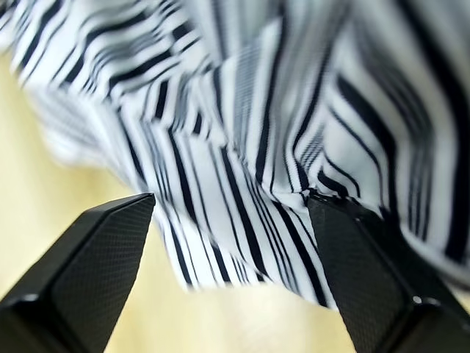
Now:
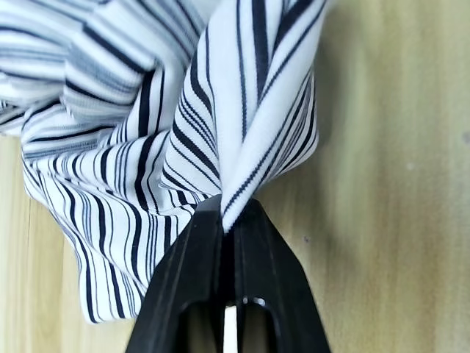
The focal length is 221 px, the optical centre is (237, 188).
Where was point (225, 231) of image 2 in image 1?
moved
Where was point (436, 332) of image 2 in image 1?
out of view
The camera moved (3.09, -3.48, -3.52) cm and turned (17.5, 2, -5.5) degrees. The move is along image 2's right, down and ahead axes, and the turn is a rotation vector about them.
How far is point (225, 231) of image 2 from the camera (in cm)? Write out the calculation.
In image 1: it moved, so can't triangulate
Depth by eye: about 6.6 cm
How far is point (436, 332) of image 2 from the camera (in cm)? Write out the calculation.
In image 1: out of view, so can't triangulate
Depth by eye: about 9.1 cm
